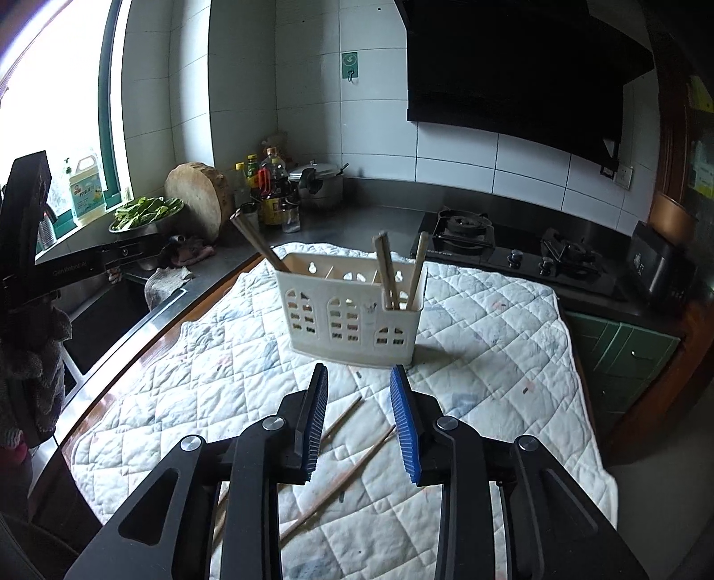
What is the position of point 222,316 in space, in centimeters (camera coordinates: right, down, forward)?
(-27.1, 2.6, 51.0)

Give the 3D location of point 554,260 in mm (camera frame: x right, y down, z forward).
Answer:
(684, -148, 757)

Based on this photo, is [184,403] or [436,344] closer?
[184,403]

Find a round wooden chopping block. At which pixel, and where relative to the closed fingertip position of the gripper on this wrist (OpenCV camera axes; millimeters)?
[201,201], offset (-504, -371, 620)

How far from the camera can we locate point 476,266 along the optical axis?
0.718 m

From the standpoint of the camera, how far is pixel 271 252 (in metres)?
0.334

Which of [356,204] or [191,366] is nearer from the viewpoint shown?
[191,366]

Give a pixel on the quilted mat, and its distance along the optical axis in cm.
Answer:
(481,321), 48.6 cm

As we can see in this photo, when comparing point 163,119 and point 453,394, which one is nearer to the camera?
point 453,394

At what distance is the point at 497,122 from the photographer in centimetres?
76.2

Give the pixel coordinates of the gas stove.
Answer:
(512, 250)

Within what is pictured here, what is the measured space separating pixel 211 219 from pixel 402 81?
914mm

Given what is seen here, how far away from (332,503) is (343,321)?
22.8 centimetres

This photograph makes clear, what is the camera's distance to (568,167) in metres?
0.780

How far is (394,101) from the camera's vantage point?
0.900 metres

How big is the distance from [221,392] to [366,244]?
607 mm

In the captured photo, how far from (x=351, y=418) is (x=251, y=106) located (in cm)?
122.0

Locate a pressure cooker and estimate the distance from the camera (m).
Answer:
[319,183], 0.963 m

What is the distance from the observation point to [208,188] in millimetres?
707

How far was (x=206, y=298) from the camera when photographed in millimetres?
580

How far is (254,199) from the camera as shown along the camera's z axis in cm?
89.0
